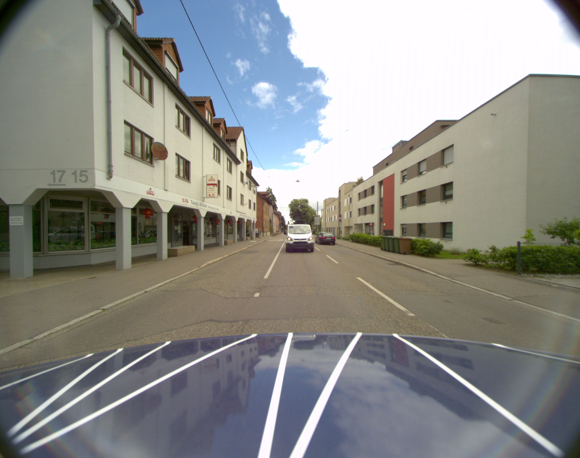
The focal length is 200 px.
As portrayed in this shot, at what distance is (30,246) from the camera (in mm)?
6975

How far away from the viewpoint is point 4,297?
17.6ft

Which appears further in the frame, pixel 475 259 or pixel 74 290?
pixel 475 259

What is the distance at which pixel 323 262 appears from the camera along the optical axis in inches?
415

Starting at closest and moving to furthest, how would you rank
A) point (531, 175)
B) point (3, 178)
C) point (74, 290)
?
point (74, 290)
point (3, 178)
point (531, 175)

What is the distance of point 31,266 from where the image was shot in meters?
7.01

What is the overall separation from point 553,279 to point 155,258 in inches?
678

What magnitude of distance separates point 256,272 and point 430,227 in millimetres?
16553

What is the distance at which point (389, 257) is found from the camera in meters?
12.3

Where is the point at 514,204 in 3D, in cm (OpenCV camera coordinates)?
(1207, -144, 1101)

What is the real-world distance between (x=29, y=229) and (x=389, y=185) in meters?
28.5

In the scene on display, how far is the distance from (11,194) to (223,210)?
12469mm

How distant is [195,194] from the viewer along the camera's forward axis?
43.9ft

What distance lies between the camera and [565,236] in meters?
8.14

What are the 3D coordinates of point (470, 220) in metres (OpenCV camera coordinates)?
(12.09, -0.71, 13.71)

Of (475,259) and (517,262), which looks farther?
(475,259)

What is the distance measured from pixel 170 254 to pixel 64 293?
602 cm

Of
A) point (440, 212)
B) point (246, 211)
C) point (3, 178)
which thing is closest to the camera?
point (3, 178)

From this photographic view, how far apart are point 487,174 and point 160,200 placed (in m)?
18.8

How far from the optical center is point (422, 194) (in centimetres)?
1933

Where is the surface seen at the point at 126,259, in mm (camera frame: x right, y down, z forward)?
(-6514, 1124, 8053)

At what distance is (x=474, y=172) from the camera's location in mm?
13404

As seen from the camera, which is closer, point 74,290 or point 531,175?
point 74,290
